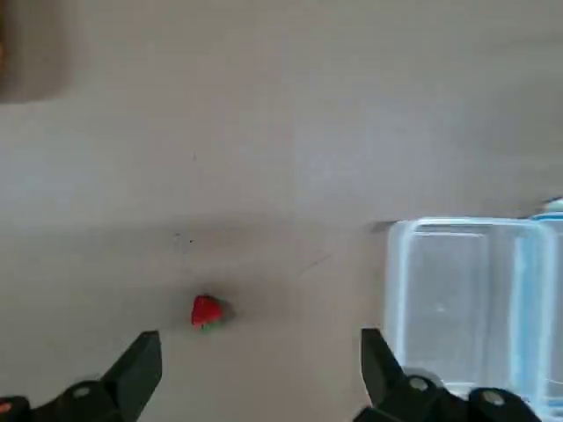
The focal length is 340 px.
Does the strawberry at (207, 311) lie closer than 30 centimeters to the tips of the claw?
yes
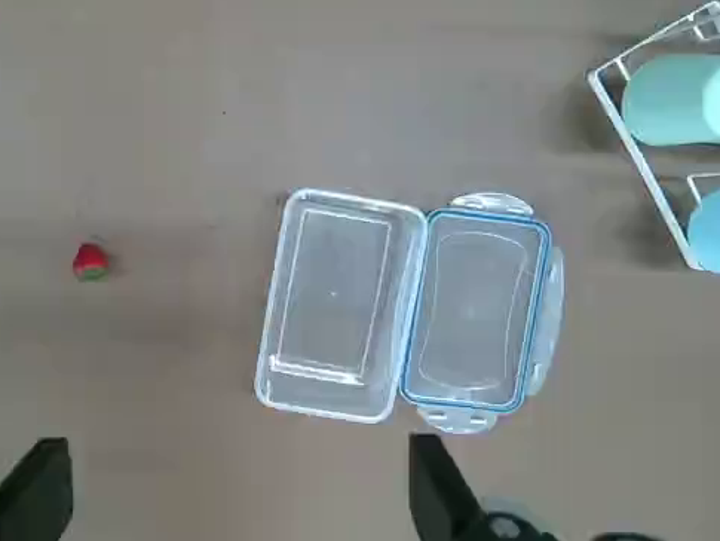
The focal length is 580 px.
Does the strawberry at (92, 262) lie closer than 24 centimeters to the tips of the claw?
no
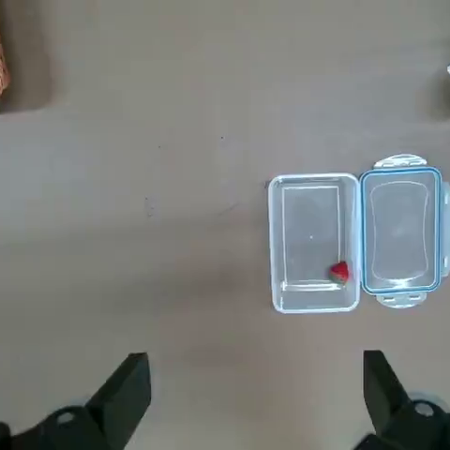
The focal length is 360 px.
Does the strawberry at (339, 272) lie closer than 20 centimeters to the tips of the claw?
no
